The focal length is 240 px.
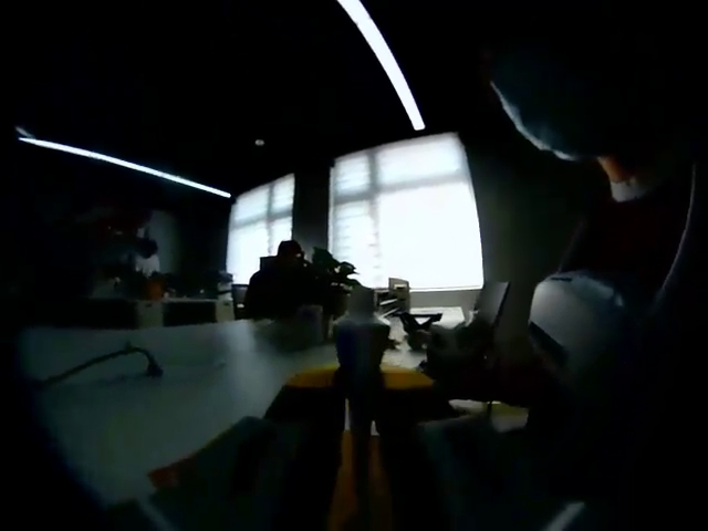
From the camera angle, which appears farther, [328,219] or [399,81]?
[328,219]

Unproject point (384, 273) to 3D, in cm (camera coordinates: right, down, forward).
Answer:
(27.2, 12.4, 268.6)

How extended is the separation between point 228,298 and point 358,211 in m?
2.37

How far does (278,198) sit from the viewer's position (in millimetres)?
3588

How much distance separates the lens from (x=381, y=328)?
3.83 inches

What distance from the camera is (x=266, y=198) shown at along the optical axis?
373.8 cm

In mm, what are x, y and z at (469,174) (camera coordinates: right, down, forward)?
(1239, -1013, 2303)

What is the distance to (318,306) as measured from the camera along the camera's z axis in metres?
0.78

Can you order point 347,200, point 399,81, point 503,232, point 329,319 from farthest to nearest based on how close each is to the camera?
point 347,200
point 503,232
point 399,81
point 329,319

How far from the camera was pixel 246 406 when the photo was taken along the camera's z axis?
0.29m

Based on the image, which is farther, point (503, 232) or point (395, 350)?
point (503, 232)

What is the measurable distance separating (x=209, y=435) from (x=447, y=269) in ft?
8.05

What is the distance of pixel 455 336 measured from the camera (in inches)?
10.61

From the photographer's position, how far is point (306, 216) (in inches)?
127.97

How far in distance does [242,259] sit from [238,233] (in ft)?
1.83

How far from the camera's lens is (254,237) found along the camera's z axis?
3.76 m

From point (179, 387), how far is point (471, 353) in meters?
0.51

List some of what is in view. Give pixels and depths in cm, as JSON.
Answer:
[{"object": "toothpaste", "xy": [362, 345], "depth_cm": 9.5}]
